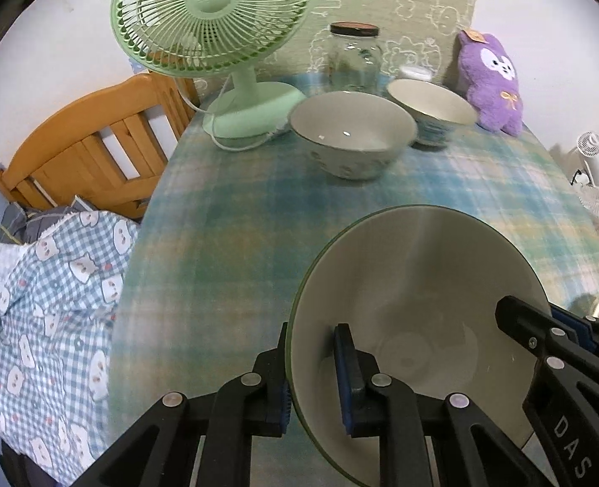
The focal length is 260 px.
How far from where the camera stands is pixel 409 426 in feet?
0.166

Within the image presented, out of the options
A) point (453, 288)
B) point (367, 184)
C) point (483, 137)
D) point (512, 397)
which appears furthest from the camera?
point (483, 137)

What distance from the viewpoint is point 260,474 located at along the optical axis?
0.429 ft

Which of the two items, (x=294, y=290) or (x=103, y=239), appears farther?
(x=103, y=239)

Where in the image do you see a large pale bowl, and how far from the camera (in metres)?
(420, 289), 0.130 metres

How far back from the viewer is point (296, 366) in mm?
81

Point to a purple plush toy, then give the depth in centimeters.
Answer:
(493, 82), 28.7 centimeters

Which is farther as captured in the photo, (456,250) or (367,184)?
(367,184)

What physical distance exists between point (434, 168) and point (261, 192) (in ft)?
0.695

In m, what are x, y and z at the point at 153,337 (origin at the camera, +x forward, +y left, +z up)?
(0.195, 0.133, -0.081)

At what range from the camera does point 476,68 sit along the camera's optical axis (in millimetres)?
297

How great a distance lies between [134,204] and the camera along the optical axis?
0.674m

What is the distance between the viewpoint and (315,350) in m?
0.094

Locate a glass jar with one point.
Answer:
(355, 61)

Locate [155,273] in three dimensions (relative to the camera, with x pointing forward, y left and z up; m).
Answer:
(0.230, 0.145, -0.028)

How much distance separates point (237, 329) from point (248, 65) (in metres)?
0.292

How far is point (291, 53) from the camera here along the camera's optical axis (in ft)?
1.296

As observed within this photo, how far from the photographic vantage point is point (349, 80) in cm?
32.3

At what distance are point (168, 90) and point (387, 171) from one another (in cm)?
44.3

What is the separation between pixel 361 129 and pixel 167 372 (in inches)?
12.34

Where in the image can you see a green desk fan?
(211, 25)
